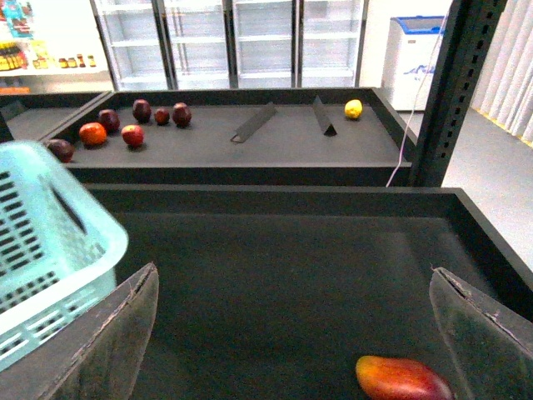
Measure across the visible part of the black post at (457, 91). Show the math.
True size ≈ 8.5 cm
Endpoints: (432, 83), (472, 97)
Apparent size = √((472 - 432)² + (97 - 83)²) = 42 px
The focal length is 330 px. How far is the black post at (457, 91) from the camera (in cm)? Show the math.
Depth = focal length · true size / apparent size = 330 · 8.5 / 42 = 66.8 cm
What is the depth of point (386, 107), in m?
1.28
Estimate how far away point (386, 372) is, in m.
0.44
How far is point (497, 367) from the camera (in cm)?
7.5
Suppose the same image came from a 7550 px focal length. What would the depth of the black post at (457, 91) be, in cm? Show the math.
Depth = focal length · true size / apparent size = 7550 · 8.5 / 42 = 1528.0 cm
